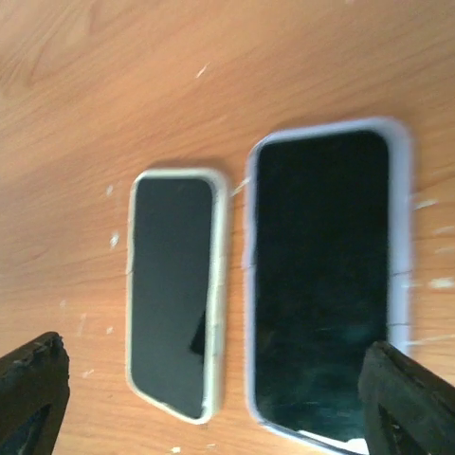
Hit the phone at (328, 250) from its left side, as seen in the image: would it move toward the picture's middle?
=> no
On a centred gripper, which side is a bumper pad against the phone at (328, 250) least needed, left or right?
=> left
